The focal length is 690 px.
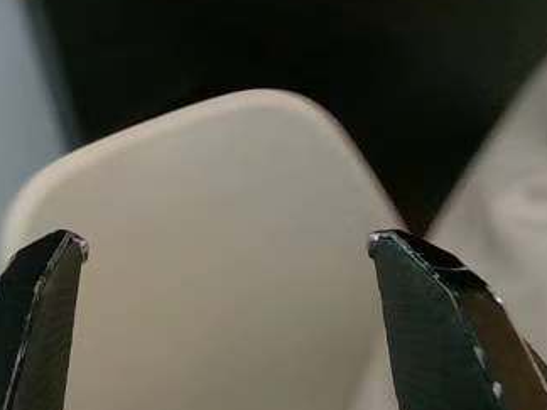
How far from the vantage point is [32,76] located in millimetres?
398

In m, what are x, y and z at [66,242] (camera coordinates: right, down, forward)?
(-0.029, 0.005, 0.095)

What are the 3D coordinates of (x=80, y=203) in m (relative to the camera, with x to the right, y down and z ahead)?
(-0.113, -0.001, 0.394)

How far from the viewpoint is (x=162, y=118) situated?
1.350ft

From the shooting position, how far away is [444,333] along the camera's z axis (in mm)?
88

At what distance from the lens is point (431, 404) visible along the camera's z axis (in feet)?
0.296

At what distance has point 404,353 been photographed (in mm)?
101

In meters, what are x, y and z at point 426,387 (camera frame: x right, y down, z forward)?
(0.019, 0.023, 0.092)

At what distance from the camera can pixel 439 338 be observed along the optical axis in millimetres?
90

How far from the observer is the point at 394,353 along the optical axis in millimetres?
107

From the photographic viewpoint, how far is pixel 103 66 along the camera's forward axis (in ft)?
1.256

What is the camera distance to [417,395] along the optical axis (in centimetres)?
9.5

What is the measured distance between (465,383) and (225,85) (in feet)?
1.212
